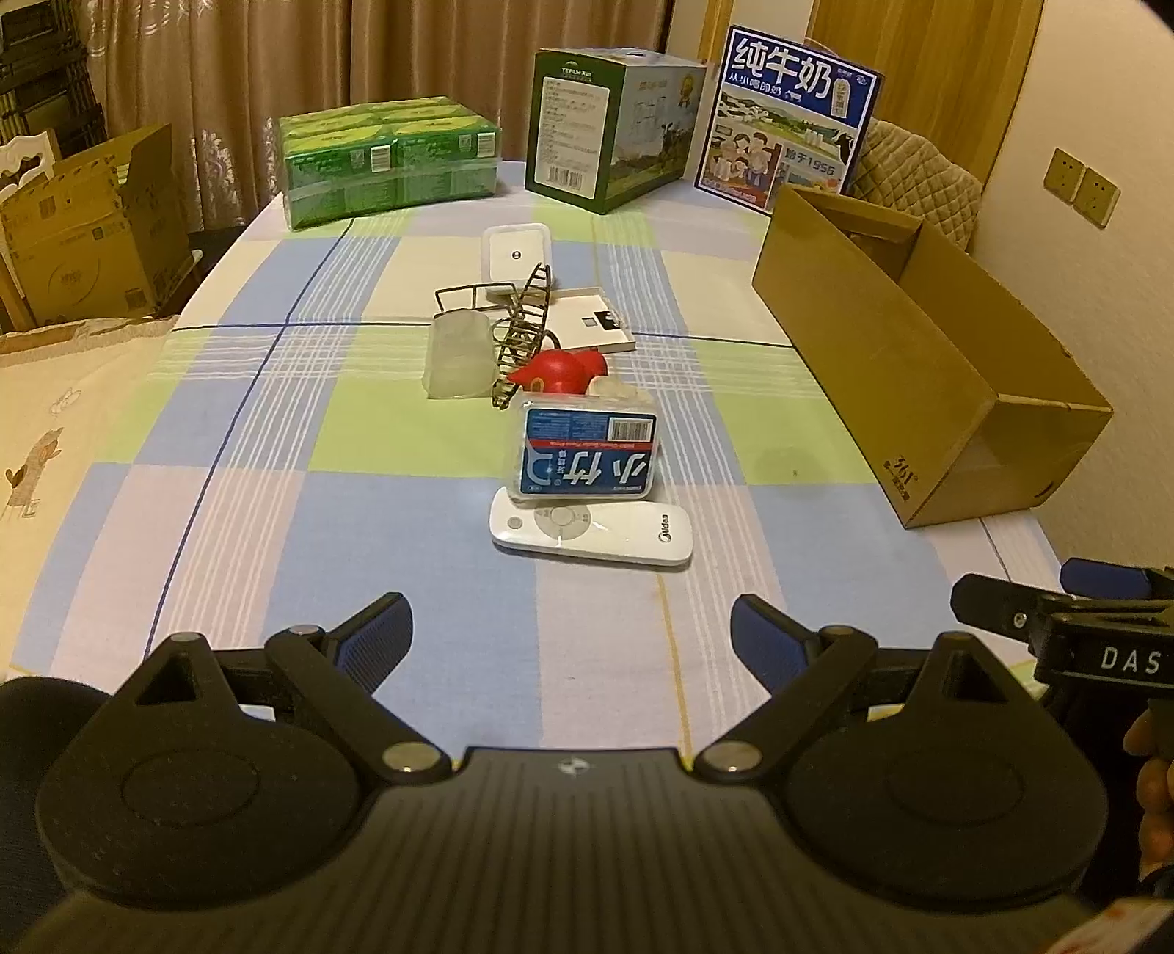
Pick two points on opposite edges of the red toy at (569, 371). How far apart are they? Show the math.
Real size ≈ 6.4 cm
Opposite edges: (518, 369), (607, 373)
Size in the image = √((607 - 518)² + (373 - 369)²) = 89 px
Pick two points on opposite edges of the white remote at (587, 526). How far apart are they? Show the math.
Real size ≈ 11.9 cm
Opposite edges: (489, 517), (692, 537)
Size in the image = √((692 - 489)² + (537 - 517)²) = 204 px
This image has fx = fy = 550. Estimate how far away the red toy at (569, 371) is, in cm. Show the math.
Depth = focal length × real size / size in the image = 550 × 6.4 / 89 = 39.6 cm
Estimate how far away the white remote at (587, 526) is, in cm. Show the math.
Depth = focal length × real size / size in the image = 550 × 11.9 / 204 = 32.1 cm
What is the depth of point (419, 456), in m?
0.347
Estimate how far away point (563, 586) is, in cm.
29.8
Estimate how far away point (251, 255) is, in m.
0.500
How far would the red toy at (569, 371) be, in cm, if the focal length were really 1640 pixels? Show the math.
Depth = focal length × real size / size in the image = 1640 × 6.4 / 89 = 117.9 cm
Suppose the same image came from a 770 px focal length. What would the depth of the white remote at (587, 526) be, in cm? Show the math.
Depth = focal length × real size / size in the image = 770 × 11.9 / 204 = 44.9 cm
